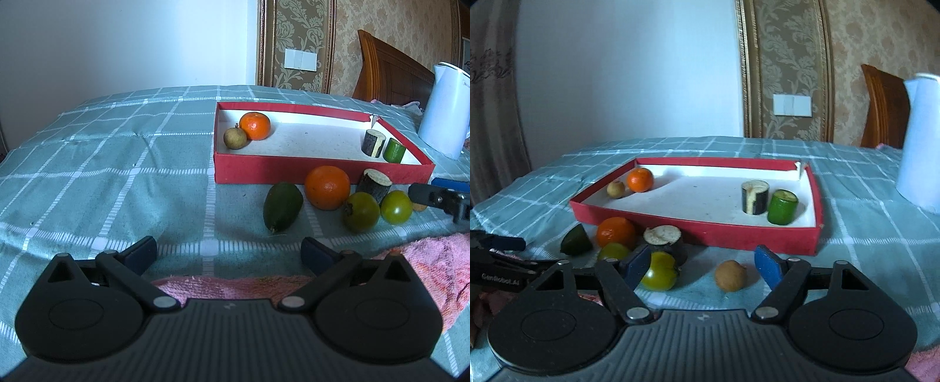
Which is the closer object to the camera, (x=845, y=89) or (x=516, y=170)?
(x=845, y=89)

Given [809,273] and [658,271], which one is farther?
[658,271]

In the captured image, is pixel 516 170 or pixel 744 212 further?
pixel 516 170

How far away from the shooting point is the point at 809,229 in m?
0.182

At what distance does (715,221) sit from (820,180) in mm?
223

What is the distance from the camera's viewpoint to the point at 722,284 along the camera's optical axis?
16.9cm

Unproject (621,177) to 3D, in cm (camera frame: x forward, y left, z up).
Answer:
(38.3, 15.1, 3.3)

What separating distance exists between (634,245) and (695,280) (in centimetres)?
8.0

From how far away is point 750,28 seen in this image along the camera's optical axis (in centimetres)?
67.7

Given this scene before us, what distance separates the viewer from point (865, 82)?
77.5cm

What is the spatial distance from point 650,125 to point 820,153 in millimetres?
766

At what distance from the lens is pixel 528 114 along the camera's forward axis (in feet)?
3.026

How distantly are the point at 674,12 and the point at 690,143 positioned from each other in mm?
680

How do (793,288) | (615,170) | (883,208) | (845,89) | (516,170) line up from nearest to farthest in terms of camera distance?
(793,288), (883,208), (615,170), (845,89), (516,170)

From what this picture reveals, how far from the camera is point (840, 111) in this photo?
2.819 ft

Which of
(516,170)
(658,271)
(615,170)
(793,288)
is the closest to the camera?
(793,288)

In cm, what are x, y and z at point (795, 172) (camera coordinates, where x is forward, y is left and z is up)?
(34.5, -15.4, 3.9)

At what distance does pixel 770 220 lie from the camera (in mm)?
254

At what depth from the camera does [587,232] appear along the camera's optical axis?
0.859ft

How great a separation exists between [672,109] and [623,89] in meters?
0.262

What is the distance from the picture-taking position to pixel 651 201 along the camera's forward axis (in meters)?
0.327

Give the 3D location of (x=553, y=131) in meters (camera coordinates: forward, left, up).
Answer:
(0.970, 0.825, 0.356)

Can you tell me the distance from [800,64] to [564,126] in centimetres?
118.6
